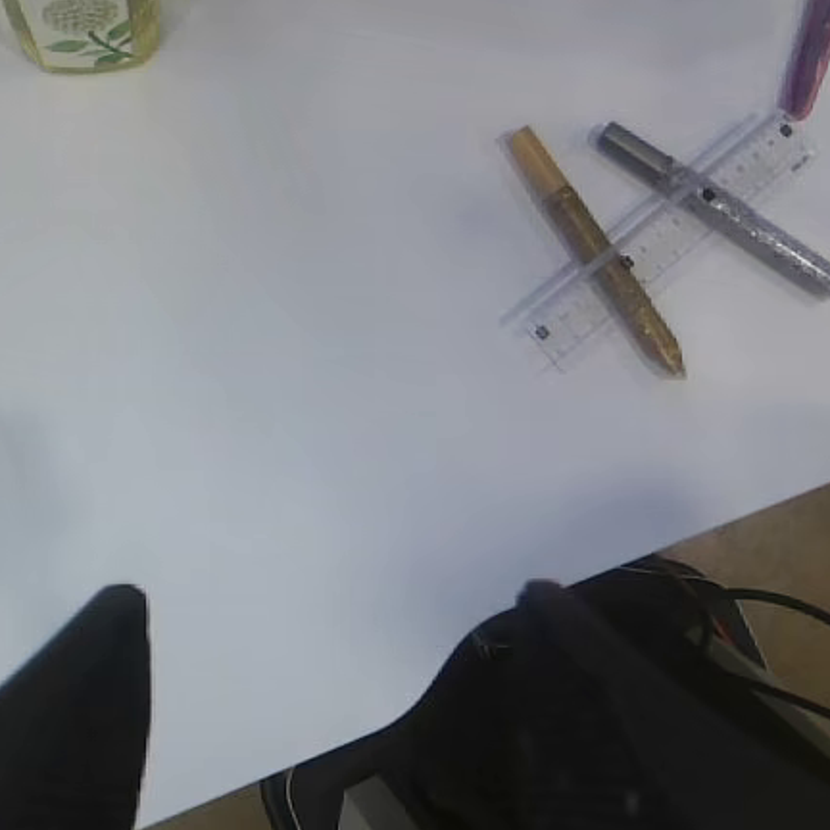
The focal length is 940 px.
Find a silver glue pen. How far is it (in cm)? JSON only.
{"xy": [707, 200], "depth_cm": 42.1}
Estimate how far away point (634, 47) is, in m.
0.439
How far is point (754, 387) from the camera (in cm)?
41.8
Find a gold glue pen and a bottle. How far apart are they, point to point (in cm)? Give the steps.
Gold glue pen: pixel (567, 210), depth ≈ 41.4 cm
Bottle: pixel (75, 18), depth ≈ 36.5 cm
Difference across the image ≈ 21.2 cm
Depth difference = 41.4 - 36.5 = 4.9 cm
Straight-line distance = √(difference across the image² + depth difference²) = √(21.2² + 4.9²) = 21.8 cm
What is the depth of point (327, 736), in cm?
37.7
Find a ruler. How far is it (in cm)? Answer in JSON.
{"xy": [756, 156], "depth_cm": 42.9}
